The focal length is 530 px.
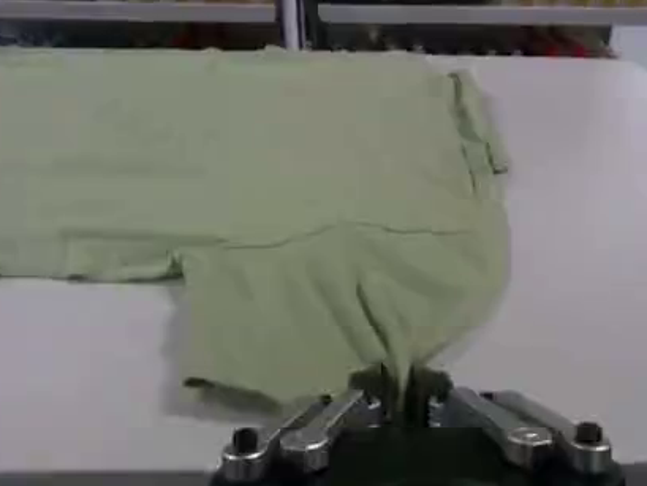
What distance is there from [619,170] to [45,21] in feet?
5.387

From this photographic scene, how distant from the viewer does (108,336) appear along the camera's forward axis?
0.874ft

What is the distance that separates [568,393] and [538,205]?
176mm

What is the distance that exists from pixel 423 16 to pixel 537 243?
1.133m

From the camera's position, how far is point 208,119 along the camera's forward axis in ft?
1.664

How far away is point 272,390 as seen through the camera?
22.4 cm

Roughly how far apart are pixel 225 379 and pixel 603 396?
167 mm

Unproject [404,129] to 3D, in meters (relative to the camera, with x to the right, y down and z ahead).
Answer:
(0.073, -0.101, 0.470)

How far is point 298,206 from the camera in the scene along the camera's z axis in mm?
359

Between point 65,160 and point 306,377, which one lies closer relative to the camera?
point 306,377

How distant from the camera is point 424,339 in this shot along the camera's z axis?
0.825ft

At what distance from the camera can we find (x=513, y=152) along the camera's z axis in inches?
17.23

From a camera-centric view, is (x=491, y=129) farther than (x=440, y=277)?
Yes

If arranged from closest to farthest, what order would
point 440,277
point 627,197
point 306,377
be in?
point 306,377 < point 440,277 < point 627,197

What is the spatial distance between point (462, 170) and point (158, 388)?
0.271 meters

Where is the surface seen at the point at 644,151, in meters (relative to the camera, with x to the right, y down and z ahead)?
(0.284, -0.082, 0.436)

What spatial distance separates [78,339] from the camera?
10.44 inches

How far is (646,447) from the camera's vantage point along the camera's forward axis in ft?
0.634

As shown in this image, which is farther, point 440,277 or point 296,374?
point 440,277

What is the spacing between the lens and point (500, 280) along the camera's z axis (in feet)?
0.941

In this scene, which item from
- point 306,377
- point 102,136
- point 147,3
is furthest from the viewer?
point 147,3

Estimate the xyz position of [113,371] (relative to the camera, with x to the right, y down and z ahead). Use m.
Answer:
(-0.094, 0.058, 0.247)

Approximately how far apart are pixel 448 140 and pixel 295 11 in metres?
0.935
